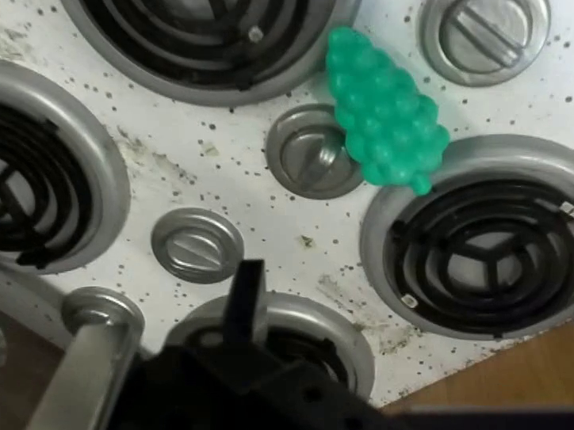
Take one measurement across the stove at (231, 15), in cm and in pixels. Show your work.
Real span ≈ 12.1 cm
Edge pixels: (70, 15), (353, 15)
Apparent span = 353 − 70 = 283 px
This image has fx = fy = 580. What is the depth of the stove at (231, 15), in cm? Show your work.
Distance = focal length × real span ÷ apparent span = 580 × 12.1 ÷ 283 = 24.8 cm
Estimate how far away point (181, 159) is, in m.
0.299
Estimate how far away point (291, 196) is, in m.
0.306
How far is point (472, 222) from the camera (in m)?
0.285
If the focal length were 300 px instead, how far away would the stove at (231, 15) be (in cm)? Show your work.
Distance = focal length × real span ÷ apparent span = 300 × 12.1 ÷ 283 = 12.8 cm
